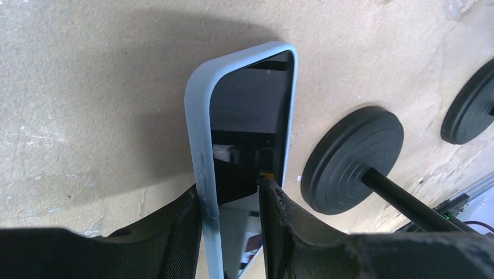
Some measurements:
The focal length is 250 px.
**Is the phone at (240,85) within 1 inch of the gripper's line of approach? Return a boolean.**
false

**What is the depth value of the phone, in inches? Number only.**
4.3

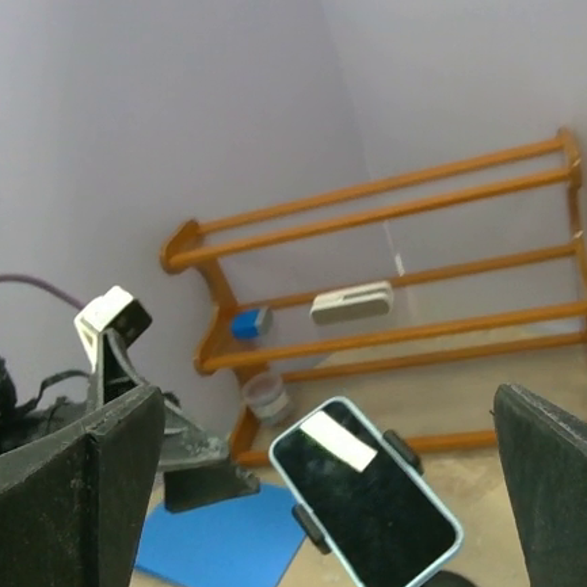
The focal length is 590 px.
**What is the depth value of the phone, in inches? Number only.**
15.1

